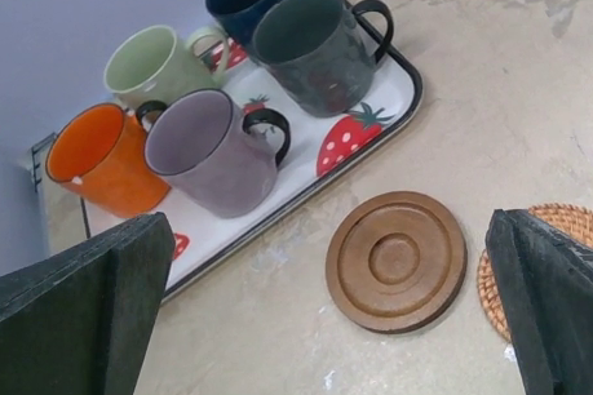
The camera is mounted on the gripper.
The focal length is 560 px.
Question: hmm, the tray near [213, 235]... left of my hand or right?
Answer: Left

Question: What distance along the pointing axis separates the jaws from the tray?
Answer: 7.4 inches

